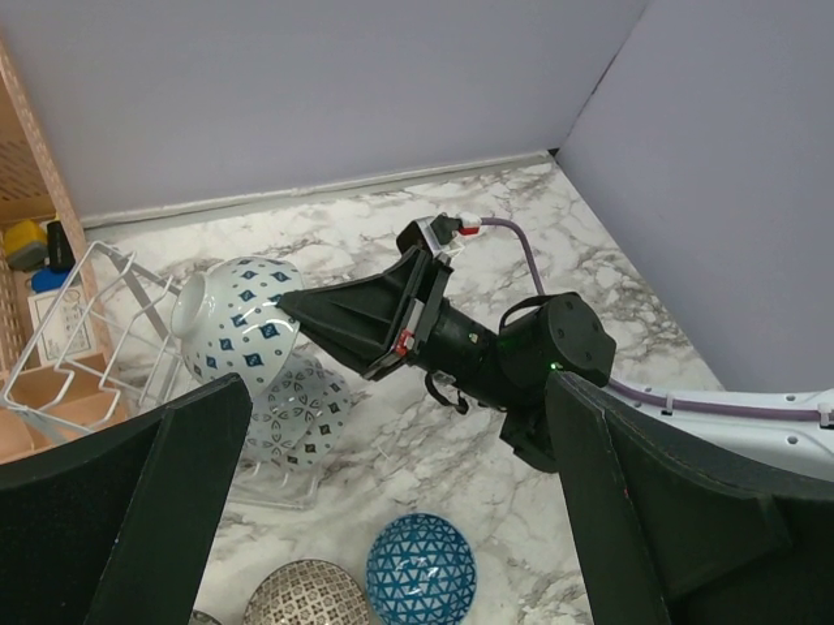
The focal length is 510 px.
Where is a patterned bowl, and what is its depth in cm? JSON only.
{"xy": [421, 560], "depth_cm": 49.5}
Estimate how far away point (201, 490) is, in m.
0.119
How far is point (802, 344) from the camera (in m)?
0.750
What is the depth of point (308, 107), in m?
0.692
